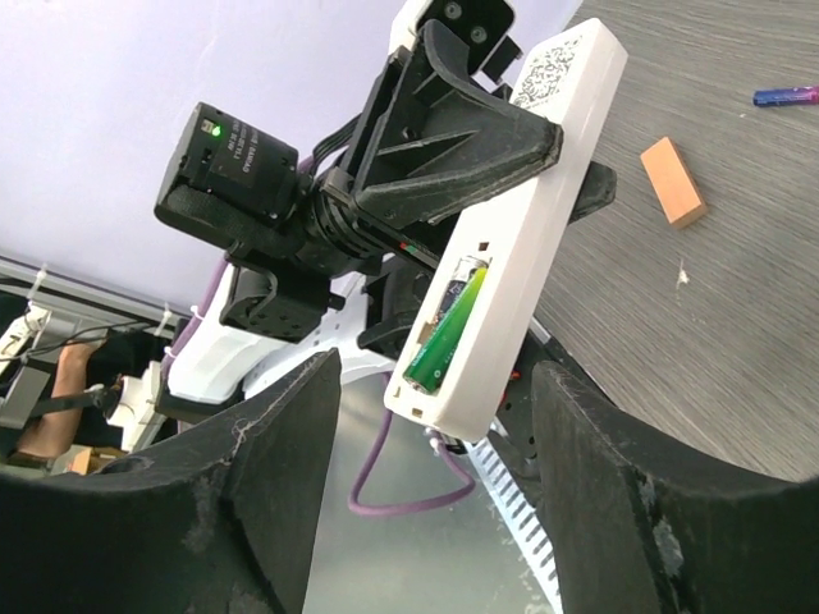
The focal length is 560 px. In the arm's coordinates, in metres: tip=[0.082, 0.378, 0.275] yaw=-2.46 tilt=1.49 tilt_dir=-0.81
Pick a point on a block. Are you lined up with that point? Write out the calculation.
Block: at (669, 175)
Where the gripper would land if it went straight down: (480, 390)
Error right in the picture: about -0.003 m
Error up in the picture: about 0.242 m
Picture right, in the arm's axes = (cos(yaw), sin(yaw)) = (cos(-2.46), sin(-2.46)) = (-0.777, -0.630)
Picture up, in the arm's axes = (-sin(yaw), cos(yaw)) = (0.630, -0.777)
Move = error right * picture right + error up * picture up = -0.003 * (-0.777, -0.630) + 0.242 * (0.630, -0.777) = (0.155, -0.186) m
Goal = tip + move = (0.082, 0.378) + (0.155, -0.186) = (0.237, 0.192) m
Distance to move = sqrt(0.155^2 + (-0.186)^2) = 0.242 m
Lined up (within 0.02 m)? 0.242 >= 0.02, so no
